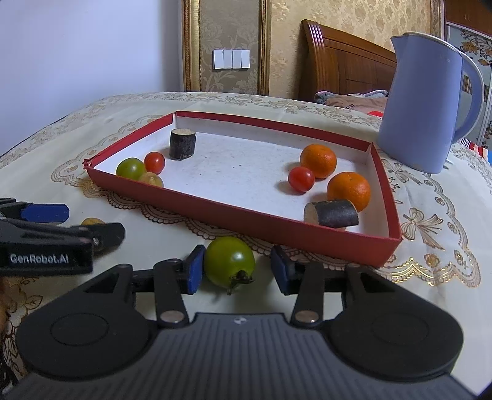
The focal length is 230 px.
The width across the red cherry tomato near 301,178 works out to 25 mm.
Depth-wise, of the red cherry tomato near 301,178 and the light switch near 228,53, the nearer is the red cherry tomato.
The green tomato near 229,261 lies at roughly 122 mm from the camera.
